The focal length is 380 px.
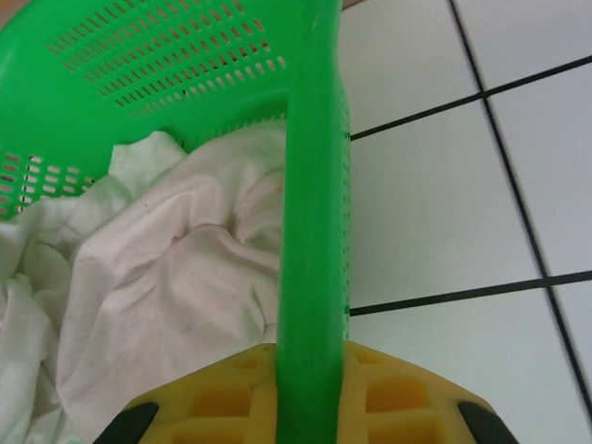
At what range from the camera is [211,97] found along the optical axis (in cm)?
23.5

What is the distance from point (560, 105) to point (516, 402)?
139 mm

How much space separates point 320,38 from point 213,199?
0.131 m

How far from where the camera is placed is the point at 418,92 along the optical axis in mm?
215

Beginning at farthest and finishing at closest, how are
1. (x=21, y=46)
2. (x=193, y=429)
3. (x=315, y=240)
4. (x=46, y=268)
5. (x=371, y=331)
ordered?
(x=46, y=268) > (x=21, y=46) > (x=371, y=331) > (x=315, y=240) > (x=193, y=429)

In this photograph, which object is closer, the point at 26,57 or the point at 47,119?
the point at 26,57

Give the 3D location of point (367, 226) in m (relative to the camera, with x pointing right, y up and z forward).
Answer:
(0.039, -0.003, 0.205)

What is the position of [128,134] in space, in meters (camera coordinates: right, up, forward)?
(-0.120, 0.063, 0.267)

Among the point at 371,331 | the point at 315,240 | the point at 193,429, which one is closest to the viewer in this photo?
the point at 193,429

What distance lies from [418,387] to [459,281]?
0.123 metres

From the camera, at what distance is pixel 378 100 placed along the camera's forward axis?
0.224m

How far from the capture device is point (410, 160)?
20.5 cm

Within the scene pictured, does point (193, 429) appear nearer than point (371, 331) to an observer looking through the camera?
Yes

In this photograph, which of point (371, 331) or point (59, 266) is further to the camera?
point (59, 266)

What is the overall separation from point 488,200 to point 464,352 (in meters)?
0.073

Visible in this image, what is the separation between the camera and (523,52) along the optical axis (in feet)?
0.643

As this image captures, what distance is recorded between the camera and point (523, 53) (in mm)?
196

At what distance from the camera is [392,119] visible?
217mm

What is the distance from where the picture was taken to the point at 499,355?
16.3 cm

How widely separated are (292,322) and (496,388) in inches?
5.17

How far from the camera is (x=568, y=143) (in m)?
0.175

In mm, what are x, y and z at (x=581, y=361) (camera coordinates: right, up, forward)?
(115, -56, 151)

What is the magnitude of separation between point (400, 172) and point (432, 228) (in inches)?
1.43
